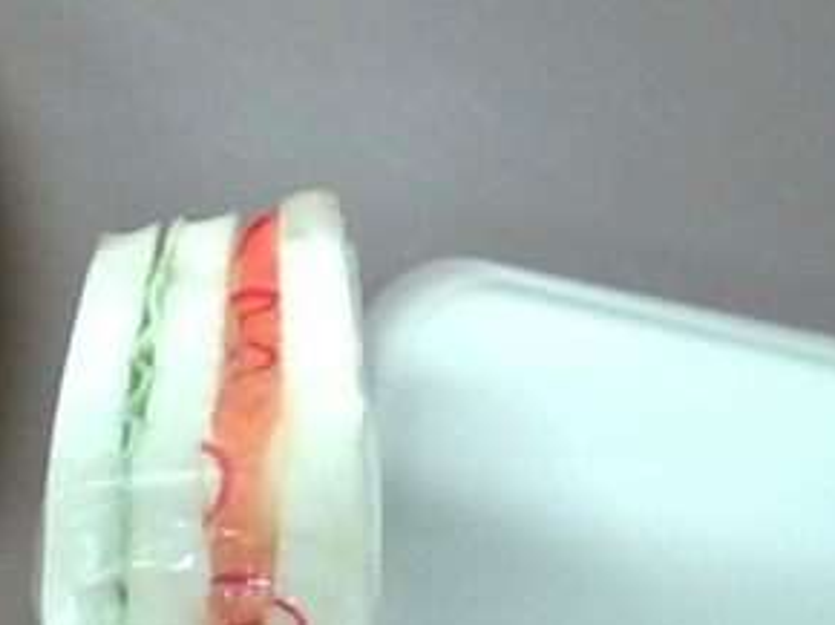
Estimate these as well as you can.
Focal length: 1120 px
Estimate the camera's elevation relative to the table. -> 0.366m.
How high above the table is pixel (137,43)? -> 0.000m.
